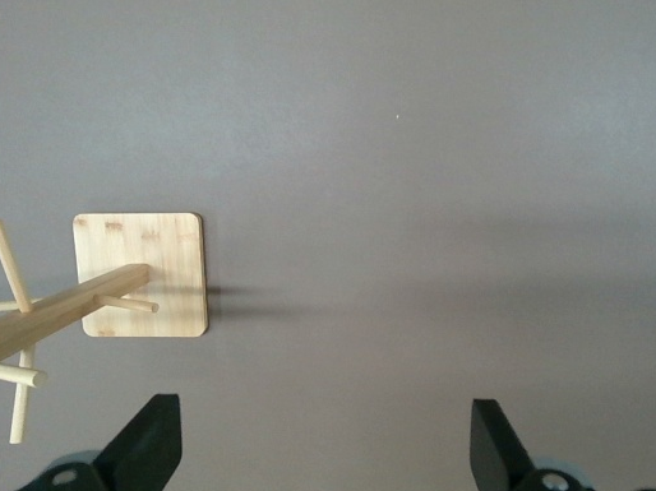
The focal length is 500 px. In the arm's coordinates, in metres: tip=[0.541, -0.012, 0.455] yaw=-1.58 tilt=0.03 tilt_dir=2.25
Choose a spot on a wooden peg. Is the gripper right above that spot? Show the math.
Wooden peg: at (139, 305)
Spot straight below the gripper: (358, 250)
Error right in the picture ≈ -0.207 m
Error up in the picture ≈ -0.029 m
Picture right, in the arm's axes = (cos(yaw), sin(yaw)) = (cos(-1.58), sin(-1.58)) = (-0.009, -1.000)
Picture up, in the arm's axes = (-sin(yaw), cos(yaw)) = (1.000, -0.009)
Move = error right × picture right + error up × picture up = -0.207 × (-0.009, -1.000) + (-0.029) × (1.000, -0.009) = (-0.027, 0.207) m
Target = tip + move = (0.541, -0.012) + (-0.027, 0.207) = (0.514, 0.195) m
Distance to move = √((-0.027)² + 0.207²) = 0.209 m
Lined up (within 0.02 m)? 0.209 ≥ 0.02, so no
